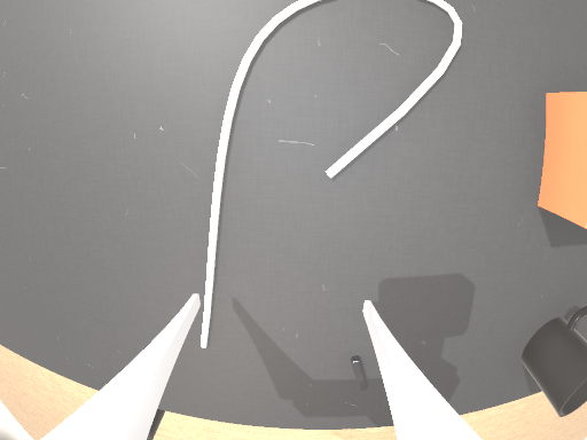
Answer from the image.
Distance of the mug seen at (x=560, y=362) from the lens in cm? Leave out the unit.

16.2

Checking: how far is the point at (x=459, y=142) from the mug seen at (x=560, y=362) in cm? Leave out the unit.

22.7

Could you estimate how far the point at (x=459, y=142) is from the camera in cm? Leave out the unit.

16.2

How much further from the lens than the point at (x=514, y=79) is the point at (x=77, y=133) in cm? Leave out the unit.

2.8

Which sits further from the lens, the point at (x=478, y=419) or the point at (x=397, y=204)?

point at (x=478, y=419)

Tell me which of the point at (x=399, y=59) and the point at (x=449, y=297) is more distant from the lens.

point at (x=449, y=297)

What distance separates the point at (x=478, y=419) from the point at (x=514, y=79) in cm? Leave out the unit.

220.9

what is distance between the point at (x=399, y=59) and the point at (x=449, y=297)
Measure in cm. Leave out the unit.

17.4

